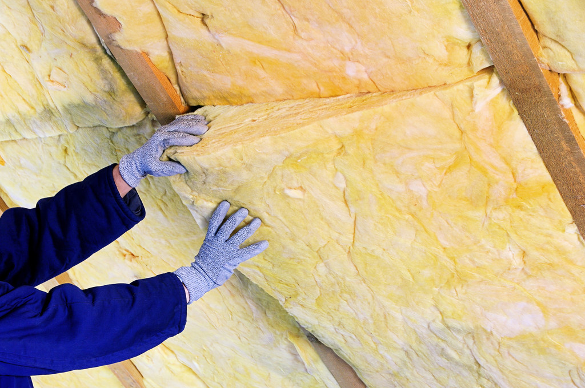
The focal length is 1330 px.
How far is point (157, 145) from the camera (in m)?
2.85
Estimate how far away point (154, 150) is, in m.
2.85
